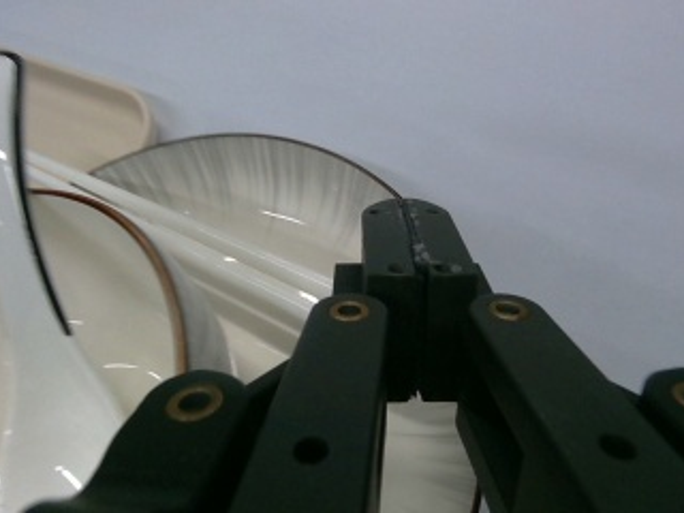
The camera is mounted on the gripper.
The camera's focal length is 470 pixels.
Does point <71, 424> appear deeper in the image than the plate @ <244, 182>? Nope
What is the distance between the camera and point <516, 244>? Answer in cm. 16.3
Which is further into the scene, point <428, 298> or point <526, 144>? point <526, 144>
